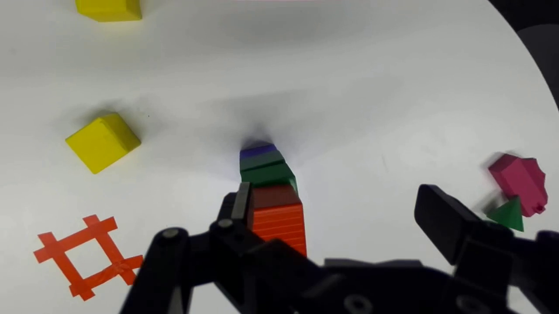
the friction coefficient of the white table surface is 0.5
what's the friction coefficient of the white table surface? it's 0.5
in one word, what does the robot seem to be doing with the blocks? grasping
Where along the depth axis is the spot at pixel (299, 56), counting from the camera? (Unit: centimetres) ~39.3 cm
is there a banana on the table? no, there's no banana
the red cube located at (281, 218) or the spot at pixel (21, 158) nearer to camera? The red cube located at (281, 218)
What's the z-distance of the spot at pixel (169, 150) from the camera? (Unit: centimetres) ~40.0 cm
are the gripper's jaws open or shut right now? the gripper's jaws are open.
